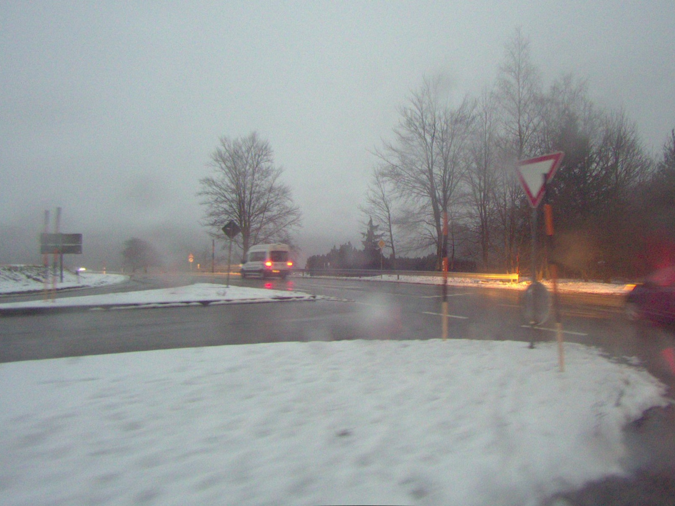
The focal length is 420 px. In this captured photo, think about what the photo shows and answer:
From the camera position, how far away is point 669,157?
30.0 m

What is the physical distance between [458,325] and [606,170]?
22724 millimetres

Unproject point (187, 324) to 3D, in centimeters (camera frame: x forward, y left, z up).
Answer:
(827, 290, -134)

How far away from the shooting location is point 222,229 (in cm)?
1786

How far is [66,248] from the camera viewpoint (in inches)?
1140

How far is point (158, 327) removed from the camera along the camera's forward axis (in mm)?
8058

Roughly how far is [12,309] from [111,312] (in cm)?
193

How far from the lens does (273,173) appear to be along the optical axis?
49256mm

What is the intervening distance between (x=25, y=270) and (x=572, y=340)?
34.2 meters

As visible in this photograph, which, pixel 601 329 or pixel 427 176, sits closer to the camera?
pixel 601 329

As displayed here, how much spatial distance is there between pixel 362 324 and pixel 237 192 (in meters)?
43.5

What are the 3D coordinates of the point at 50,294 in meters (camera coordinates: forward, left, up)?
(10.87, 7.12, -1.01)

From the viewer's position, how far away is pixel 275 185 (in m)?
47.2

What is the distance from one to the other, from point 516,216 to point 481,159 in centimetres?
99

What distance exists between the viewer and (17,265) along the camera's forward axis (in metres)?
30.3

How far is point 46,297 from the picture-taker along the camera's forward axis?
11122 millimetres

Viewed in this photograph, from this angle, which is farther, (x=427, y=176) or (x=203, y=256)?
(x=203, y=256)

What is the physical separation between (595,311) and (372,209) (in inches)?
989

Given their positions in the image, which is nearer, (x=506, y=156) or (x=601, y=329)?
(x=506, y=156)

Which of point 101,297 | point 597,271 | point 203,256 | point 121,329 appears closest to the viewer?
point 121,329

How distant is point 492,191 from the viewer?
625cm

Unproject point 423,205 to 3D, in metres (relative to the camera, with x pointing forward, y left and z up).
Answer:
(34.68, -7.31, 3.82)

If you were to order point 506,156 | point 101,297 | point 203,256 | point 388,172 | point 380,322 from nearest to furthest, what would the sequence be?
point 506,156 → point 380,322 → point 101,297 → point 388,172 → point 203,256
